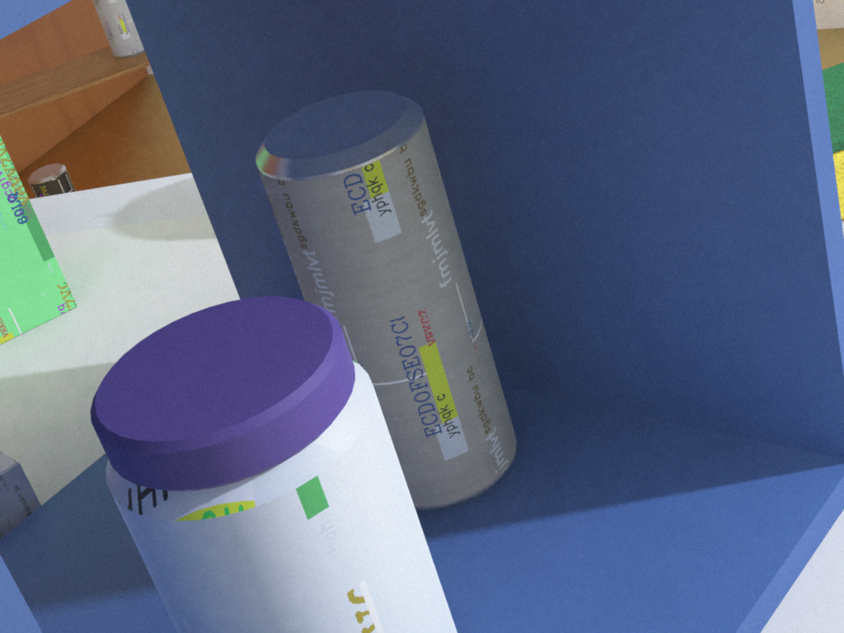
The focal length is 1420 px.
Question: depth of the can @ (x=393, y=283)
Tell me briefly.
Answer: The camera is separated from the can @ (x=393, y=283) by 42.9 cm.

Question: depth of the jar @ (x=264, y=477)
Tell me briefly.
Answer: The camera is separated from the jar @ (x=264, y=477) by 33.4 cm.

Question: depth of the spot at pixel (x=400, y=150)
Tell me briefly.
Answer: The camera is separated from the spot at pixel (x=400, y=150) by 41.5 cm.

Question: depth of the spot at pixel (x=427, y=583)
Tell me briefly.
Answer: The camera is separated from the spot at pixel (x=427, y=583) by 37.9 cm.

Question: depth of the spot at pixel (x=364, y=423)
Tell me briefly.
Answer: The camera is separated from the spot at pixel (x=364, y=423) by 34.9 cm.

